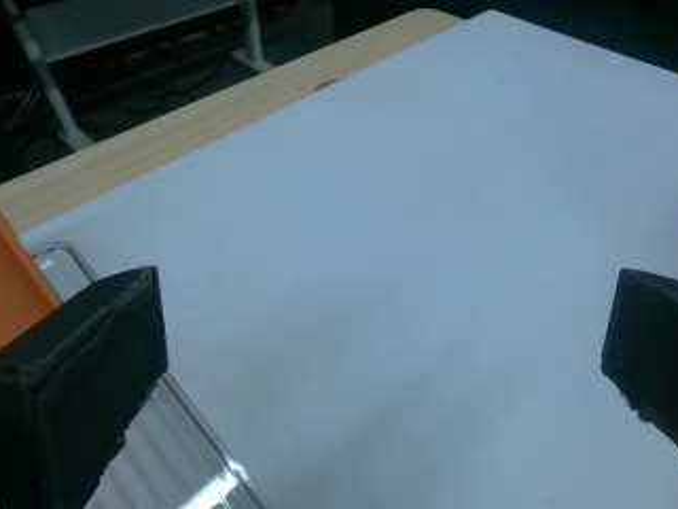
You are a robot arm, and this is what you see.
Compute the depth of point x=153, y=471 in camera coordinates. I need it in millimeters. approximately 208 millimeters
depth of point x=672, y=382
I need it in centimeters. approximately 7 centimeters
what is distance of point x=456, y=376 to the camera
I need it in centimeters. approximately 24 centimeters
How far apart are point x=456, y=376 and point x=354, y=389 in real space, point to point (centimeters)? approximately 5 centimeters
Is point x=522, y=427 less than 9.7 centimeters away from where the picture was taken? no
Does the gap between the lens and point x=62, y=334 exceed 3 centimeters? yes
